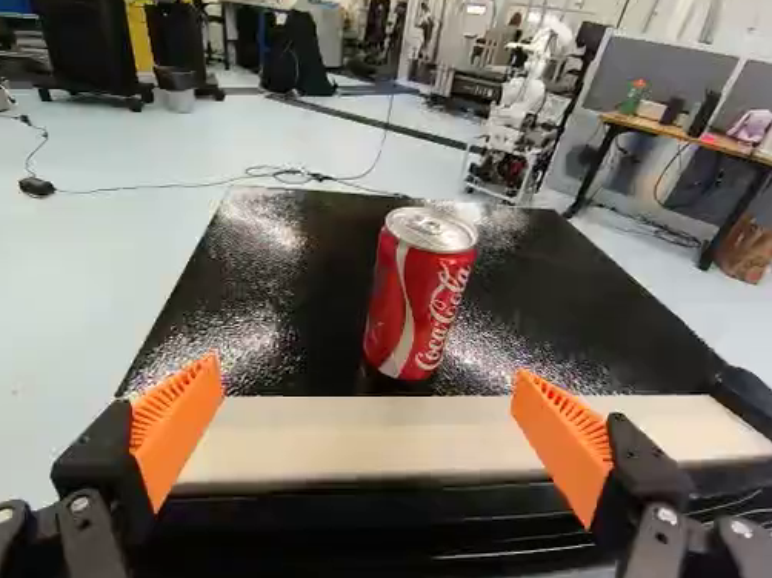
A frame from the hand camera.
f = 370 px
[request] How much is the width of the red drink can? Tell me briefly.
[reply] Side to side, the width of the red drink can is about 5.0 centimetres.
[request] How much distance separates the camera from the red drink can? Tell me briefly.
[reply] The red drink can appears at a camera distance of 21.1 centimetres.
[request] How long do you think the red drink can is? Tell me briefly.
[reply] Along its longest axis, the red drink can measures 11.2 centimetres.
